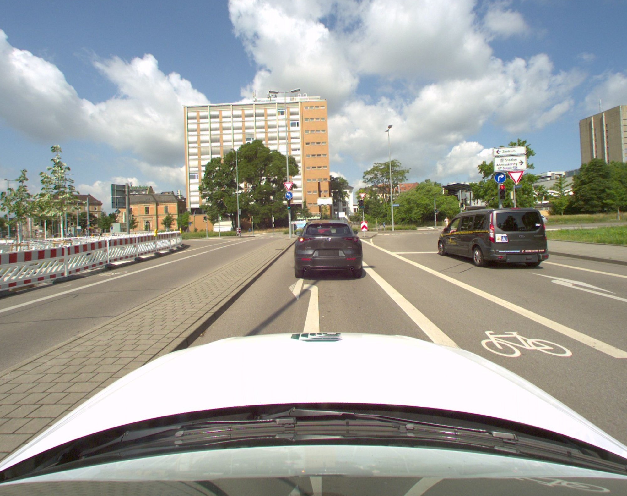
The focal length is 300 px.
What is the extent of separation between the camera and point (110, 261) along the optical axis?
1205cm

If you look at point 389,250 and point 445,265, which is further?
point 389,250

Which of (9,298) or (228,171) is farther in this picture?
(228,171)

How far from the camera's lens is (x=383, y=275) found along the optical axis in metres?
8.42

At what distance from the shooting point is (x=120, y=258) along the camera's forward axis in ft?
41.7

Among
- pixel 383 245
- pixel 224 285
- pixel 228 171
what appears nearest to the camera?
pixel 224 285

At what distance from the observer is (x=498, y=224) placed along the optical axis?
8.96m

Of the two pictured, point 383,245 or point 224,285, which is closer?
point 224,285

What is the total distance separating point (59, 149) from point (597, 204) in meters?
77.3

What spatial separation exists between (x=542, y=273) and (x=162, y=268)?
11.7 meters

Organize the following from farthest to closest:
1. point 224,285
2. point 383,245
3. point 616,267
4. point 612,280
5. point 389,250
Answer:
1. point 383,245
2. point 389,250
3. point 616,267
4. point 612,280
5. point 224,285

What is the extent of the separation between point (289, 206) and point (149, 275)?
2513 inches

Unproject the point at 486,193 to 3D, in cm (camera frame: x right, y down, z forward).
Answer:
(3268, -1034, 5722)

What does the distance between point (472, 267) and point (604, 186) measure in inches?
2617

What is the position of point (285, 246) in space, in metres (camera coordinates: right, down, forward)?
(-1.57, -0.15, 16.86)

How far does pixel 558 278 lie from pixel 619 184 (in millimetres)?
69283

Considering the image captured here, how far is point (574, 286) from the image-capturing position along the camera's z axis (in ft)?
21.6

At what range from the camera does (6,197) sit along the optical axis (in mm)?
18319

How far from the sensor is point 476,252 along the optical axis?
9.76 meters

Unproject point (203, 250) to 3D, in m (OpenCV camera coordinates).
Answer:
(-6.57, 0.10, 18.17)

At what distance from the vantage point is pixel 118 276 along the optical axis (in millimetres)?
9745

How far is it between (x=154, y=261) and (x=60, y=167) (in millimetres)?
7961

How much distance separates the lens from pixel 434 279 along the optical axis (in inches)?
303
